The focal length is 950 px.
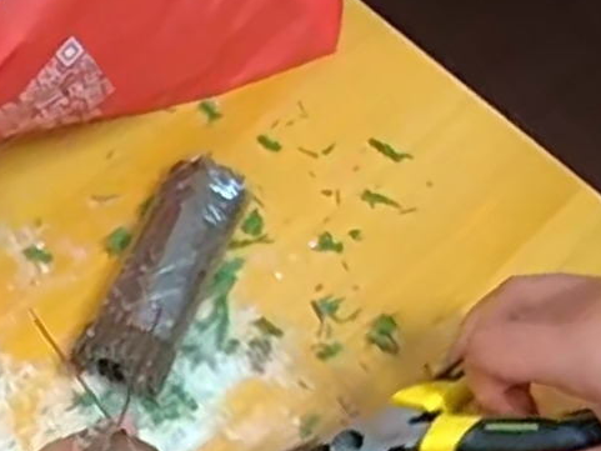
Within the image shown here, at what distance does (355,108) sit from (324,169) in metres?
0.04

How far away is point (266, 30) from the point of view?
0.46 m

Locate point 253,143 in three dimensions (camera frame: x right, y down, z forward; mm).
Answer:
(-23, -40, 464)

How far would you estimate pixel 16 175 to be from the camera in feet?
1.47

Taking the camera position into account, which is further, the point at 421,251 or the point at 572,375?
the point at 421,251

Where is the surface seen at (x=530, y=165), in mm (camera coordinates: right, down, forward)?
(114, -30, 477)

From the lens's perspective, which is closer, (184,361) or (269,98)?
(184,361)

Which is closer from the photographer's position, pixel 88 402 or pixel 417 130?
pixel 88 402

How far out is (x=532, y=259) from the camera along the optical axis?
0.46 meters

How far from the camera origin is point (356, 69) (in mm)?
495

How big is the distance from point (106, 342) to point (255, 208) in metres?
0.10

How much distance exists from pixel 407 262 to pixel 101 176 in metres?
0.15

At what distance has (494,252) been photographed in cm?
45.4

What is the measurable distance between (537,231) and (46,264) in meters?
0.23

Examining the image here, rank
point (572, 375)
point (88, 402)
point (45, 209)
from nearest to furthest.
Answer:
point (572, 375) < point (88, 402) < point (45, 209)

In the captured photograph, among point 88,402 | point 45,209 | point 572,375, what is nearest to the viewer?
point 572,375

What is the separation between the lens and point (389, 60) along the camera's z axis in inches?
19.62

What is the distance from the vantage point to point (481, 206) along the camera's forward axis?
0.46 m

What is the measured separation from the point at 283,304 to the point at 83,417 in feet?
0.33

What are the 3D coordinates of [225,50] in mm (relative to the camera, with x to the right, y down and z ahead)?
(-35, -81, 440)

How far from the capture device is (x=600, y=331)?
1.030ft

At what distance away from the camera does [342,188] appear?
1.506 feet

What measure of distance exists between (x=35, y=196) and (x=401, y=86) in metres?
0.19
